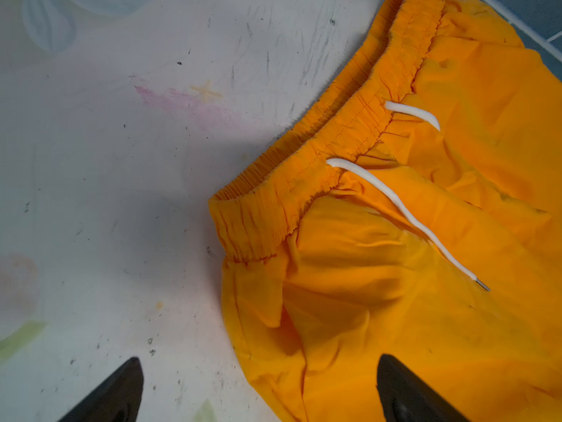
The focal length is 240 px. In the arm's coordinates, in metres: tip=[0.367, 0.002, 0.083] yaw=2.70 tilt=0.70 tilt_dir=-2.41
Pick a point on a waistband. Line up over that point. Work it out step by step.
Waistband: pixel (295, 187)
Where the gripper would land: (228, 332)
Offset right in the picture ≈ 0.043 m
Offset up in the picture ≈ 0.086 m
Picture right, in the arm's axes = (cos(yaw), sin(yaw)) = (cos(2.70), sin(2.70)) = (-0.904, 0.427)
Picture up, in the arm's axes = (-sin(yaw), cos(yaw)) = (-0.427, -0.904)
Move = offset right × picture right + offset up × picture up = 0.043 × (-0.904, 0.427) + 0.086 × (-0.427, -0.904) = (-0.076, -0.059) m
Goal = tip + move = (0.367, 0.002) + (-0.076, -0.059) = (0.291, -0.057) m
Distance to move = √((-0.076)² + (-0.059)²) = 0.096 m
Already lined up (within 0.02 m)? 0.096 ≥ 0.02, so no
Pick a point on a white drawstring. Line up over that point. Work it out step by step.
White drawstring: pixel (407, 216)
Where the gripper would land: (228, 332)
Offset right in the picture ≈ 0.141 m
Offset up in the picture ≈ 0.072 m
Picture right, in the arm's axes = (cos(yaw), sin(yaw)) = (cos(2.70), sin(2.70)) = (-0.904, 0.427)
Picture up, in the arm's axes = (-sin(yaw), cos(yaw)) = (-0.427, -0.904)
Move = offset right × picture right + offset up × picture up = 0.141 × (-0.904, 0.427) + 0.072 × (-0.427, -0.904) = (-0.158, -0.005) m
Goal = tip + move = (0.367, 0.002) + (-0.158, -0.005) = (0.209, -0.003) m
Distance to move = √((-0.158)² + (-0.005)²) = 0.158 m
Already lined up (within 0.02 m)? 0.158 ≥ 0.02, so no
